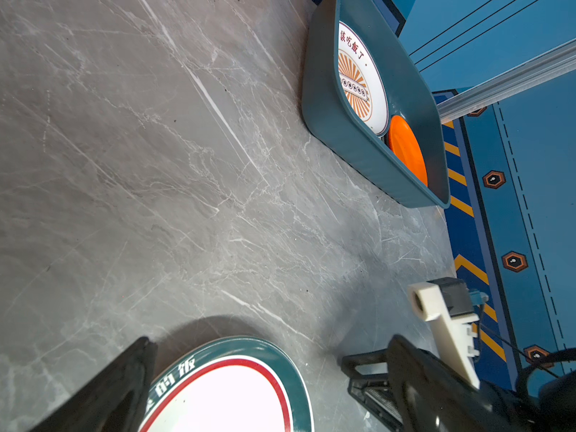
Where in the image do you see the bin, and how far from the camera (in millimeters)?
[331,123], 297 millimeters

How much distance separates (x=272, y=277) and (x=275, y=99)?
20.0 centimetres

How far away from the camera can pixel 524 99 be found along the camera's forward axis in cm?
64.5

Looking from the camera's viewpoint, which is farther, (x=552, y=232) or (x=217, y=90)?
(x=552, y=232)

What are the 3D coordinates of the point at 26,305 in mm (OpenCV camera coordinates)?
(-146, 47, 125)

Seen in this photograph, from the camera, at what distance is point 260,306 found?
23.2 centimetres

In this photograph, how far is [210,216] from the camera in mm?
211

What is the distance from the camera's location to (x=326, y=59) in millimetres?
281

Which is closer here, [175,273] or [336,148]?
[175,273]

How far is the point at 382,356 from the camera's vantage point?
11.06 inches

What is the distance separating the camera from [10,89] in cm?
13.4

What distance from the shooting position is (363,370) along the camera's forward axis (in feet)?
0.944

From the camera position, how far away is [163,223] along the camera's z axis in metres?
0.182

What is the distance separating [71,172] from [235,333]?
167mm

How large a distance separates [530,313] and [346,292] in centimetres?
56.9

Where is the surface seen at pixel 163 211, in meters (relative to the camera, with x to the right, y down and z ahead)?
(-0.098, -0.003, 0.184)

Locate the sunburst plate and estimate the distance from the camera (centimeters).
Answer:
(360, 82), 40.7 centimeters

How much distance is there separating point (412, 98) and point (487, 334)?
0.578 m

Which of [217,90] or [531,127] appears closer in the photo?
[217,90]

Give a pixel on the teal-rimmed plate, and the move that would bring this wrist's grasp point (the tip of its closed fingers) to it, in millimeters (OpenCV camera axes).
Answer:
(233, 392), offset (-37, 85, 101)
